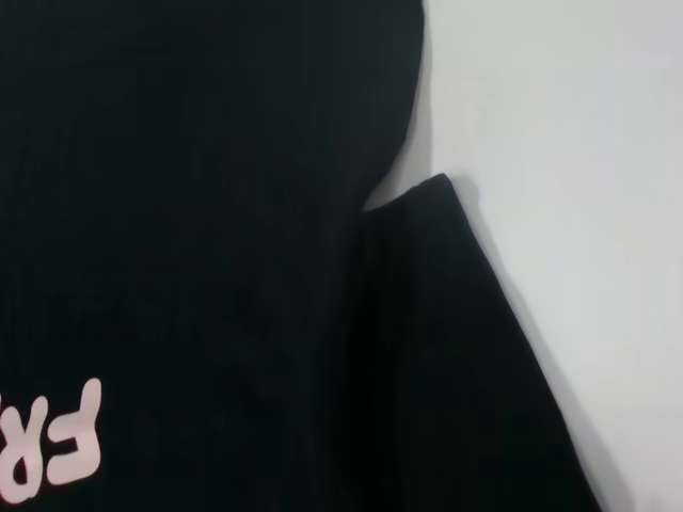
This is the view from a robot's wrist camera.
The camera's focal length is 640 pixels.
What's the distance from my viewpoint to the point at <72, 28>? 455 mm
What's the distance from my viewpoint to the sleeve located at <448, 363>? 234 mm
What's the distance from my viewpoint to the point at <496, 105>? 268 mm
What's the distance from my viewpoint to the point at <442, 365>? 235 mm
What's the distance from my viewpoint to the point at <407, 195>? 267 mm
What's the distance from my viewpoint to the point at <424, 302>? 247 mm
